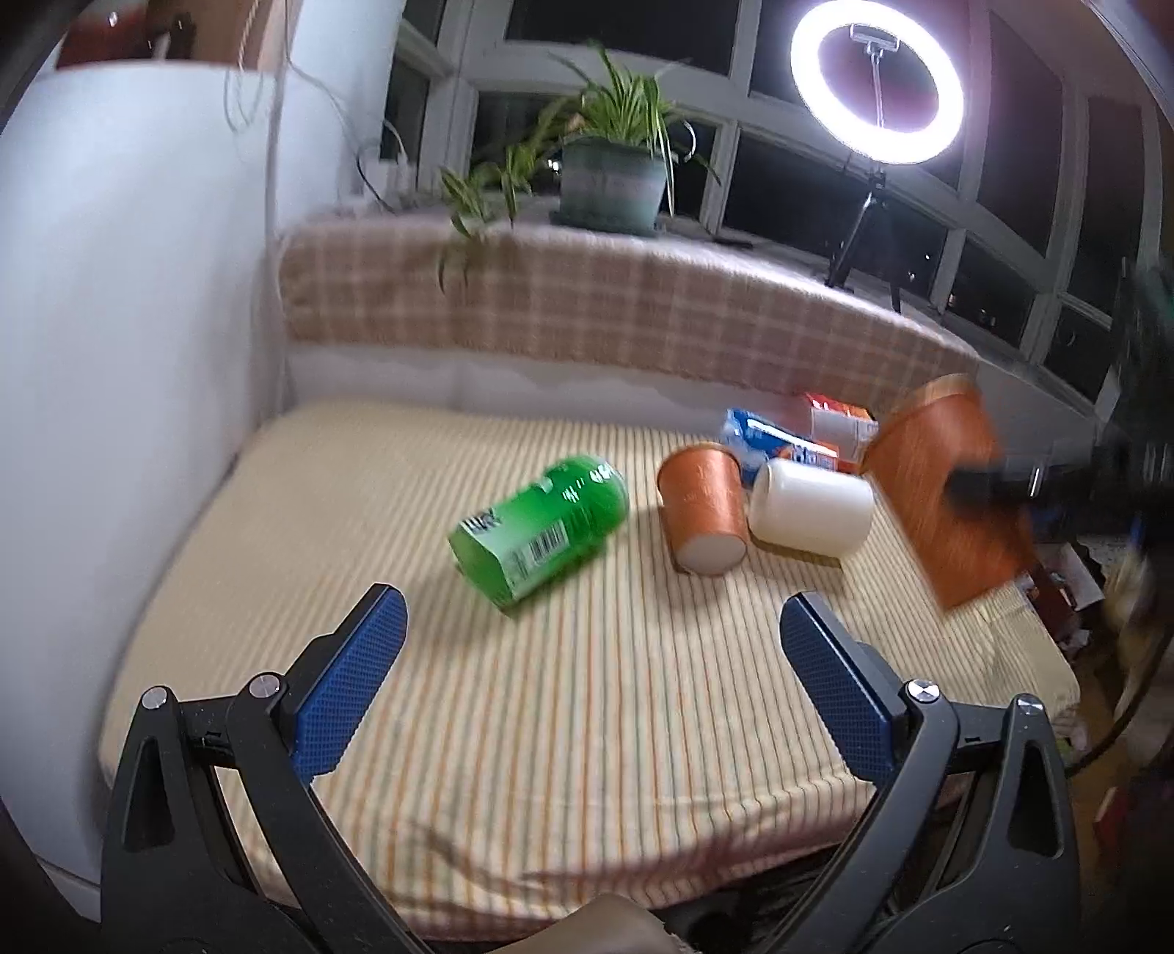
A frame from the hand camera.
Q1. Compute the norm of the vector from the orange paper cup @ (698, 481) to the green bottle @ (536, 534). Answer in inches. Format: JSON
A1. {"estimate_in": 5.2}

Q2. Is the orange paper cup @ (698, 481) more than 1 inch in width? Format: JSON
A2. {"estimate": true}

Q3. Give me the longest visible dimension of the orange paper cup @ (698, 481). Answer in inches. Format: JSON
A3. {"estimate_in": 4.0}

